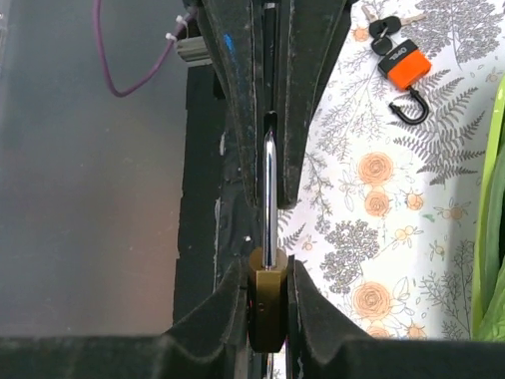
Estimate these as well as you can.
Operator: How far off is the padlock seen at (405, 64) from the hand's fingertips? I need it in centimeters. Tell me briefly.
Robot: The distance from the fingertips to the padlock seen at (405, 64) is 37.2 cm.
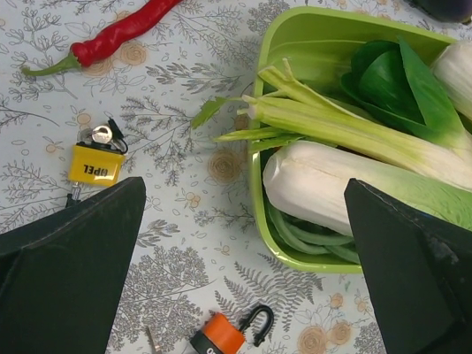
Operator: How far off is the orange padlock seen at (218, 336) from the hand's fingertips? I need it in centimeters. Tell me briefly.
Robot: The distance from the fingertips to the orange padlock seen at (218, 336) is 27.5 cm.
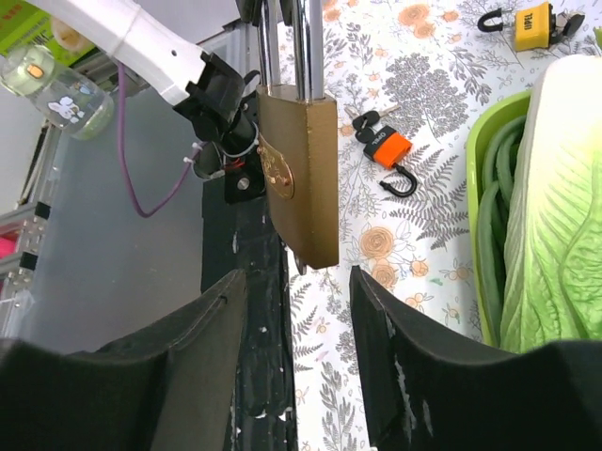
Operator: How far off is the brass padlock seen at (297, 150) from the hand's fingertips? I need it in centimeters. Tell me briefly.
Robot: The distance from the fingertips to the brass padlock seen at (297, 150) is 6.1 cm.
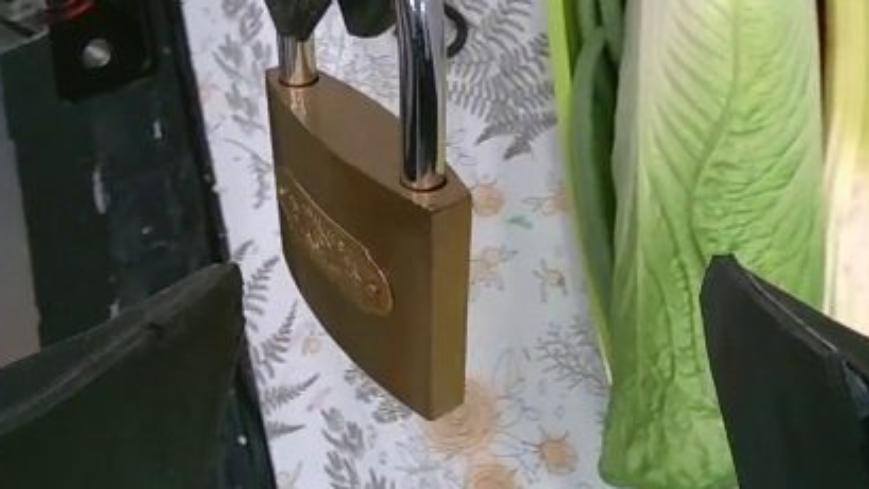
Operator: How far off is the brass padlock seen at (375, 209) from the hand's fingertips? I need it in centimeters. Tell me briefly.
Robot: The distance from the fingertips to the brass padlock seen at (375, 209) is 2.2 cm.
